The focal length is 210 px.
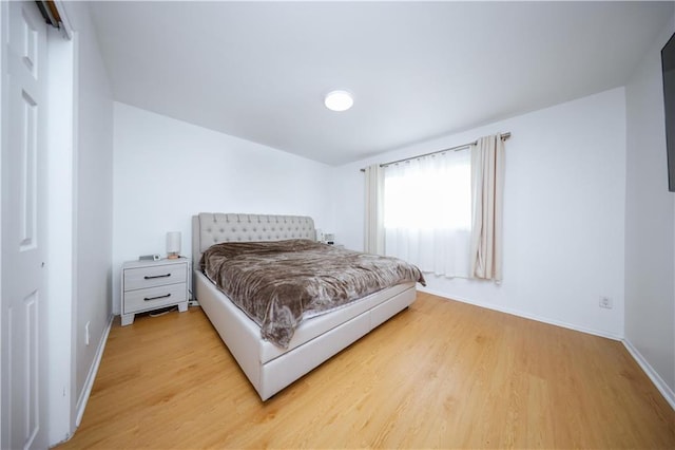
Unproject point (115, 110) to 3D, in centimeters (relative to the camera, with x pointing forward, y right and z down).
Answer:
(230, -246, -127)

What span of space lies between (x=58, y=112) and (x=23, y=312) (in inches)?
35.6

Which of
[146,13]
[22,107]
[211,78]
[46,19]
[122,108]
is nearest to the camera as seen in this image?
[22,107]

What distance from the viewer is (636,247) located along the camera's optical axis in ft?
5.87

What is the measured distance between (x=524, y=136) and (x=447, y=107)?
3.40 feet

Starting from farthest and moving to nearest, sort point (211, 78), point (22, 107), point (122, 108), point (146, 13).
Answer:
1. point (122, 108)
2. point (211, 78)
3. point (146, 13)
4. point (22, 107)

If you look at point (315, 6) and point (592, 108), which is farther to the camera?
point (592, 108)

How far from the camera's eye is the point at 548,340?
77.4 inches

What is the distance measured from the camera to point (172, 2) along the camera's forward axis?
1.27 m

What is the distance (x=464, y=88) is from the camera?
203 centimetres

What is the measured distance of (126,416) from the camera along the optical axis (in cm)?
113

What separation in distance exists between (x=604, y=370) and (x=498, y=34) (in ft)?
8.49

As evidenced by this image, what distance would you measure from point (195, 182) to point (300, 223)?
173 cm

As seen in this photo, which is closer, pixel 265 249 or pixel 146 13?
pixel 146 13

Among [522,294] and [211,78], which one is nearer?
[211,78]

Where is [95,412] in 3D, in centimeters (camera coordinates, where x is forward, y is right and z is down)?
(115, -134, 104)

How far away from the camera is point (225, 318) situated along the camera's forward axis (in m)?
1.71

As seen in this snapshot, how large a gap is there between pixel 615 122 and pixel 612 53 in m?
0.76

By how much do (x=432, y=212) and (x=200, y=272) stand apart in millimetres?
3361

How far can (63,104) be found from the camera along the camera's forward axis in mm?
1007

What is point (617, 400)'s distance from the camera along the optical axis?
129 centimetres

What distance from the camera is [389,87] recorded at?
6.61 ft

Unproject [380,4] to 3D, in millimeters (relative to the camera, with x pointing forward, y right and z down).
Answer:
(1260, 259, -1334)
